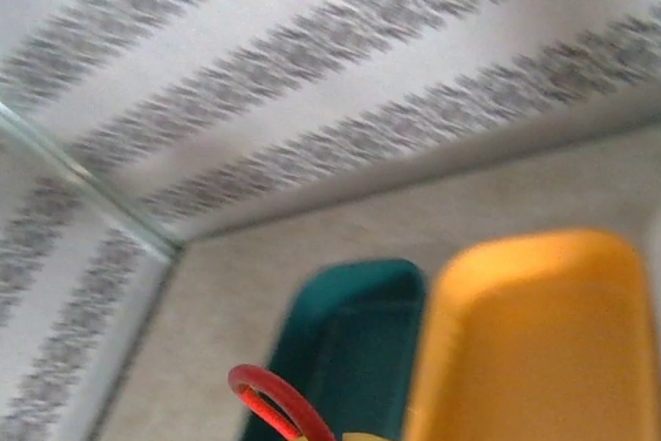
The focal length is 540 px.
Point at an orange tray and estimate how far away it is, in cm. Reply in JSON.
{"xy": [536, 390], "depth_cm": 43.1}
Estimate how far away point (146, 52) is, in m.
0.632
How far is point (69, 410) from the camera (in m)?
0.802
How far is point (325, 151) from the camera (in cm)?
69.5
